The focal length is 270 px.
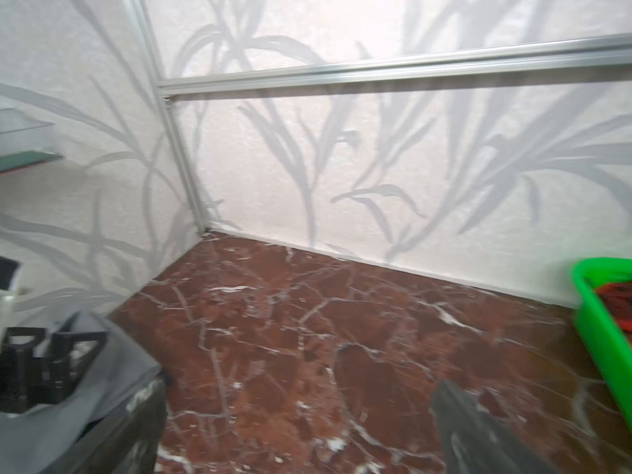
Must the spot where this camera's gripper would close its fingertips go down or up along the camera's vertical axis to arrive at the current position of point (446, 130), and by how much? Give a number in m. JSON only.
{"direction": "up", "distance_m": 0.230}

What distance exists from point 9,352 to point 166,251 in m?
0.56

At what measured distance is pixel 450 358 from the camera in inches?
17.87

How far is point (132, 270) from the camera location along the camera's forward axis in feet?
2.26

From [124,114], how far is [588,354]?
100.9 centimetres

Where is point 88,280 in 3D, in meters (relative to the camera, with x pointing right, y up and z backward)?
(-0.542, -0.096, -0.592)

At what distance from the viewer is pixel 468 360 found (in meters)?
0.45

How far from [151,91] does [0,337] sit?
0.62 metres

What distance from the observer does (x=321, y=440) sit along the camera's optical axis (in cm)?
36.1

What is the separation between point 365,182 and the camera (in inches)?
23.82

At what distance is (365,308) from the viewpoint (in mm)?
547

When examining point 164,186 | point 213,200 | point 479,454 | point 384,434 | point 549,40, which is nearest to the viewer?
point 479,454

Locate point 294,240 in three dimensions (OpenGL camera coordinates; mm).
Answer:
(-67, -10, -768)

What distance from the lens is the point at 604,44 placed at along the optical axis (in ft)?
1.20

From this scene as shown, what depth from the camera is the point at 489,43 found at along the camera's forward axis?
0.42m

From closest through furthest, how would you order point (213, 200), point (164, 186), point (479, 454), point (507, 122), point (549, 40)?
point (479, 454), point (549, 40), point (507, 122), point (164, 186), point (213, 200)

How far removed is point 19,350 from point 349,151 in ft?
1.88

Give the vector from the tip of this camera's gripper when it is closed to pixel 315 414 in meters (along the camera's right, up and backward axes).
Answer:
(0.007, -0.190, -0.294)

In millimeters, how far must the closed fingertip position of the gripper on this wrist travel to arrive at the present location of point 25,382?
331

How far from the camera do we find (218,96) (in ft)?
2.09

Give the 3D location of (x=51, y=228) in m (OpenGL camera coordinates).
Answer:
(-0.555, 0.018, -0.516)

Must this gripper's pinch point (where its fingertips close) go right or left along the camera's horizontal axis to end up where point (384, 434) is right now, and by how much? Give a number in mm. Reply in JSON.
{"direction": "right", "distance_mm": 99}

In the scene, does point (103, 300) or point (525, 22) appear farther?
point (103, 300)

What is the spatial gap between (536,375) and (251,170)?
2.240 ft

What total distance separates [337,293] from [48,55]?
0.72m

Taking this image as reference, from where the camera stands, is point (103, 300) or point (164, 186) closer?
point (103, 300)

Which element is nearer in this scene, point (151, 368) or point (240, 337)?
point (151, 368)
